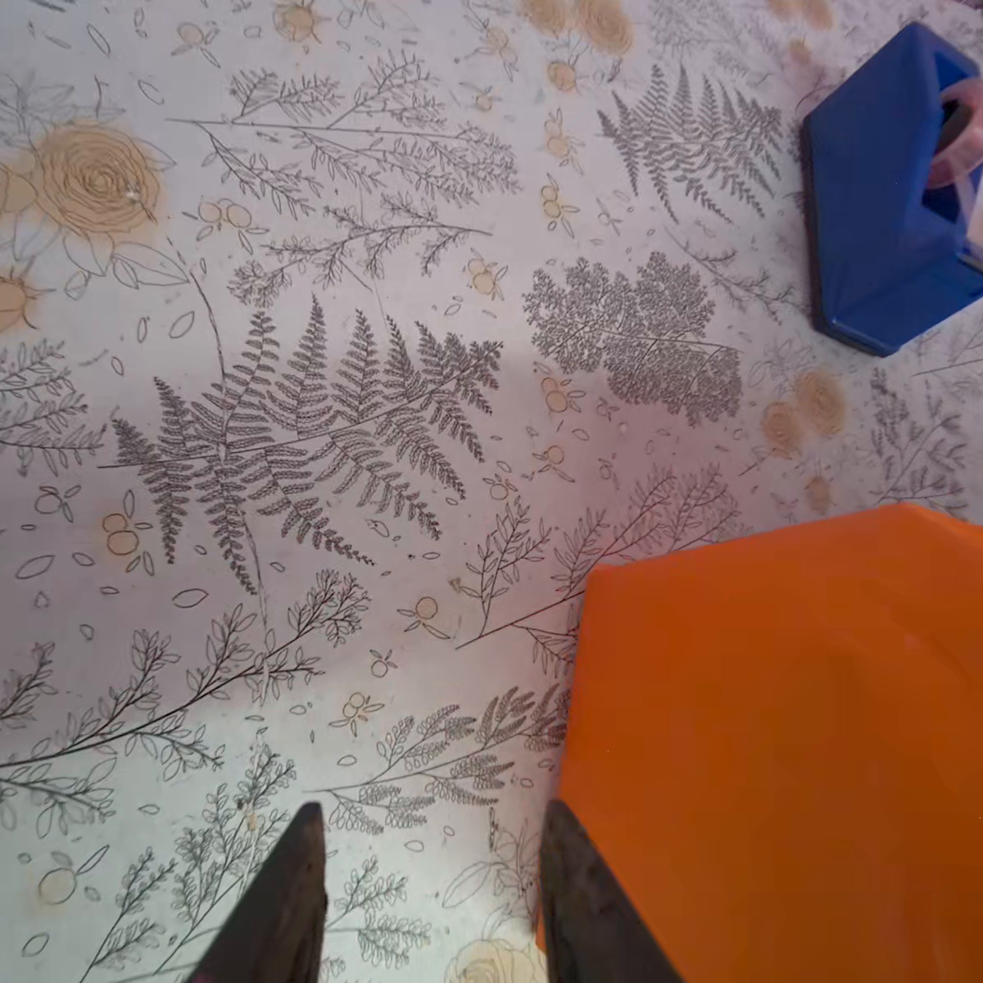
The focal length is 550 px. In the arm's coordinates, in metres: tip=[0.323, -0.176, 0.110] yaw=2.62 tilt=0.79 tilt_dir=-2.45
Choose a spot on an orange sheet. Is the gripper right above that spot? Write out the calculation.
Orange sheet: pixel (904, 769)
Going straight down, the gripper lands at: (329, 756)
Gap right in the picture: about 0.088 m
Gap up in the picture: about 0.008 m, ignoring height (the point only appears below the landing spot because of the viewpoint)
Picture right, in the arm's axes = (cos(yaw), sin(yaw)) = (cos(2.62), sin(2.62)) = (-0.867, 0.498)
Picture up, in the arm's axes = (-sin(yaw), cos(yaw)) = (-0.498, -0.867)
Move = gap right * picture right + gap up * picture up = 0.088 * (-0.867, 0.498) + 0.008 * (-0.498, -0.867) = (-0.080, 0.037) m
Goal = tip + move = (0.323, -0.176) + (-0.080, 0.037) = (0.243, -0.139) m
Length of the move = sqrt((-0.080)^2 + 0.037^2) = 0.088 m
Lined up (within 0.02 m)? 0.088 >= 0.02, so no
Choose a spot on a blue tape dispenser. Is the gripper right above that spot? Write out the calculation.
Blue tape dispenser: pixel (910, 124)
Going straight down, the gripper lands at: (329, 756)
Gap right in the picture: about 0.289 m
Gap up in the picture: about 0.293 m
Picture right, in the arm's axes = (cos(yaw), sin(yaw)) = (cos(2.62), sin(2.62)) = (-0.867, 0.498)
Picture up, in the arm's axes = (-sin(yaw), cos(yaw)) = (-0.498, -0.867)
Move = gap right * picture right + gap up * picture up = 0.289 * (-0.867, 0.498) + 0.293 * (-0.498, -0.867) = (-0.396, -0.110) m
Goal = tip + move = (0.323, -0.176) + (-0.396, -0.110) = (-0.073, -0.286) m
Length of the move = sqrt((-0.396)^2 + (-0.110)^2) = 0.411 m
Lined up (within 0.02 m)? 0.411 >= 0.02, so no
